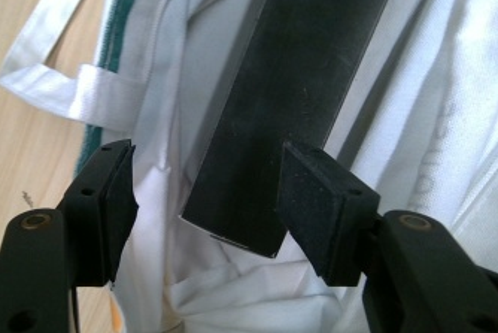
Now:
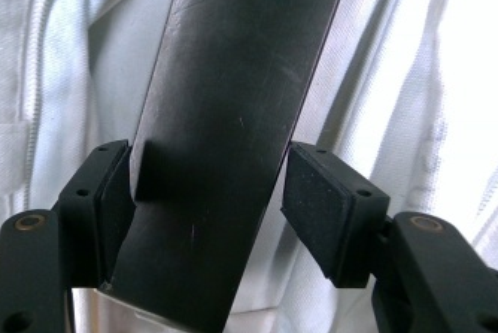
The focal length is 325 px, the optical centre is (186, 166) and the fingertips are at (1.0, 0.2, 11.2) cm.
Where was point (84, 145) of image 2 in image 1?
[174, 108]
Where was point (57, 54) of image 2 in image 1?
[166, 38]
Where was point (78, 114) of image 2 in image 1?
[174, 83]
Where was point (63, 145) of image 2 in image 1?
[161, 105]
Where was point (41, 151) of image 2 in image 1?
[145, 107]
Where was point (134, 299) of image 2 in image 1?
[205, 221]
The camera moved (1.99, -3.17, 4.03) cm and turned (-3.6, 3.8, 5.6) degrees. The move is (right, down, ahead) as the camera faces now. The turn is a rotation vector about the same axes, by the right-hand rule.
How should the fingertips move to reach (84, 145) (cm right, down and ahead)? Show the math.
Match in image 1: (174, 108)
Lens distortion: small
Corrected for the turn = (174, 108) rotated by (3.6, -3.8, -5.6) degrees = (145, 89)
Parallax in x = 145 - 84 = 61 px
Pixels from centre = 145 - 186 = -41 px
Depth = (focal length * move right - pixels from centre * move ahead) / parallax = (325 * 1.99 - (-41) * 4.03) / 61 = (646.75 - (-165.23)) / 61 = 811.98 / 61 = 13.3 cm
Right of the camera = (x - centre x) * depth / focal length = (84 - 186) * 13.3 / 325 = -4.2 cm
Down from the camera = (y - centre y) * depth / focal length = (145 - 166) * 13.3 / 325 = -0.9 cm
Offset = (right, down, depth) - fingertips = (-4.2, -0.9, 13.3) - (1.0, 0.2, 11.2) = (-5.2, -1.1, 2.1) cm
Would closing now pinch that exact spot? no
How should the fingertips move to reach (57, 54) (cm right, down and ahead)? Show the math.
Match in image 1: (166, 38)
Lens distortion: small
Corrected for the turn = (166, 38) rotated by (3.6, -3.8, -5.6) degrees = (130, 16)
Parallax in x = 130 - 57 = 73 px
Pixels from centre = 130 - 186 = -56 px
Depth = (focal length * move right - pixels from centre * move ahead) / parallax = (325 * 1.99 - (-56) * 4.03) / 73 = (646.75 - (-225.68)) / 73 = 872.43 / 73 = 12.0 cm
Right of the camera = (x - centre x) * depth / focal length = (57 - 186) * 12.0 / 325 = -4.8 cm
Down from the camera = (y - centre y) * depth / focal length = (54 - 166) * 12.0 / 325 = -4.1 cm
Offset = (right, down, depth) - fingertips = (-4.8, -4.1, 12.0) - (1.0, 0.2, 11.2) = (-5.8, -4.3, 0.8) cm
Would closing now pinch that exact spot? no
